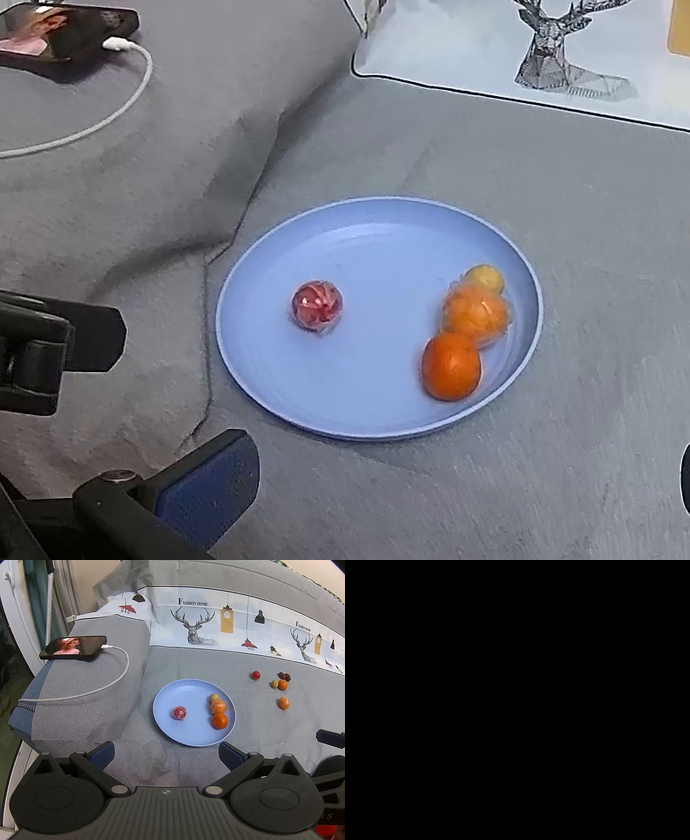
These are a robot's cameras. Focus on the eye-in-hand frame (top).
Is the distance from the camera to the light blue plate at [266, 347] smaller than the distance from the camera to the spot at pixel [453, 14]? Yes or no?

Yes

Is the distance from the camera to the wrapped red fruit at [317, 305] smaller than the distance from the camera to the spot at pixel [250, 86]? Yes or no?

Yes

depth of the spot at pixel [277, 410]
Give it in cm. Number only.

35.7

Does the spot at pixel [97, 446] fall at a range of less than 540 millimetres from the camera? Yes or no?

Yes

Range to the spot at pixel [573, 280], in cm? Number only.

42.7

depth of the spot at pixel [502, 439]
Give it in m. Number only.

0.344

